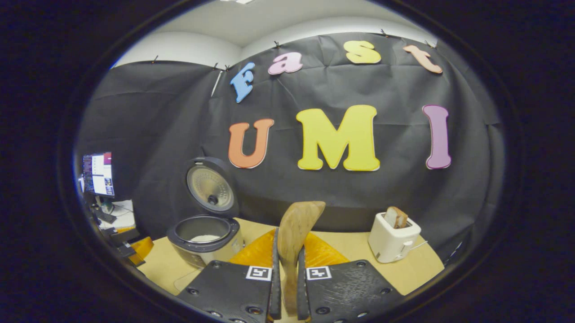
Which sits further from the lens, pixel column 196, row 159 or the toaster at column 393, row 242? Pixel column 196, row 159
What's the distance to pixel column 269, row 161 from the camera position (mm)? 741 millimeters
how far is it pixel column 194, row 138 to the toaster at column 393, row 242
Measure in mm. 1261 millimeters
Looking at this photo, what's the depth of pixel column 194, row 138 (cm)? 90.3 centimeters
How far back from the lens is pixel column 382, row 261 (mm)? 315 millimeters
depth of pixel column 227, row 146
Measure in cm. 88.3 centimeters
